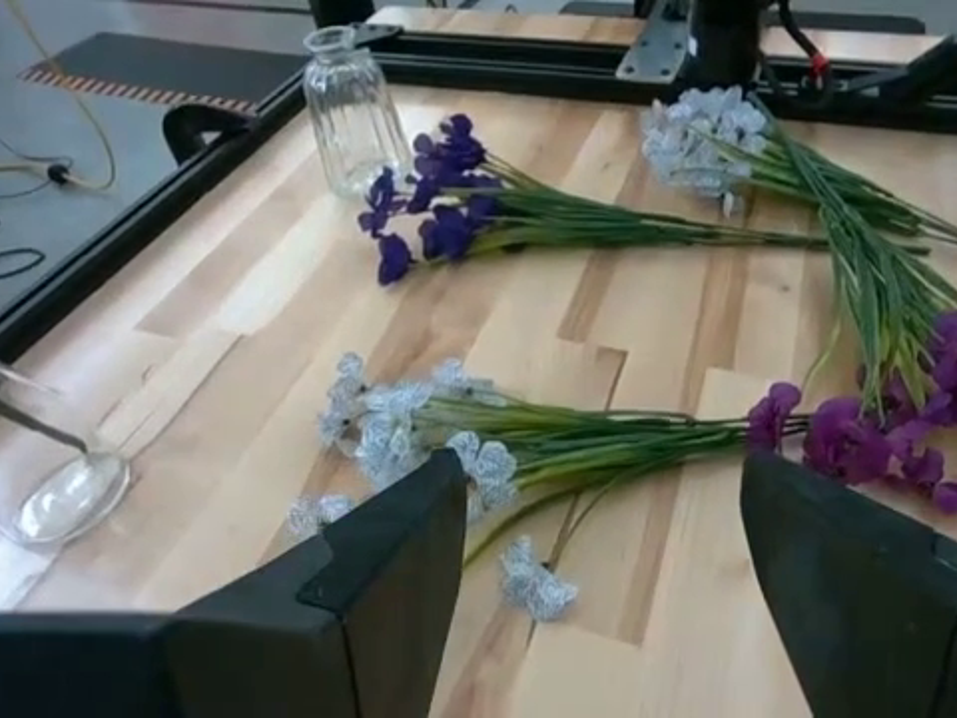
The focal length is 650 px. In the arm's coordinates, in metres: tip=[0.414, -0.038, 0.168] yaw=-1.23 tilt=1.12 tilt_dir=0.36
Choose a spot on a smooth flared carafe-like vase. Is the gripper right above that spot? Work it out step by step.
Smooth flared carafe-like vase: pixel (52, 459)
Where the gripper would land: below the image
Error right in the image ≈ -0.271 m
Error up in the image ≈ 0.131 m
Image right, in the arm's axes = (cos(yaw), sin(yaw)) = (cos(-1.23), sin(-1.23)) = (0.334, -0.942)
Image up, in the arm's axes = (-sin(yaw), cos(yaw)) = (0.942, 0.334)
Move = error right · image right + error up · image up = -0.271 · (0.334, -0.942) + 0.131 · (0.942, 0.334) = (0.033, 0.299) m
Goal = tip + move = (0.414, -0.038) + (0.033, 0.299) = (0.447, 0.261) m
Length of the move = √(0.033² + 0.299²) = 0.301 m
Lined up (within 0.02 m)? 0.301 ≥ 0.02, so no
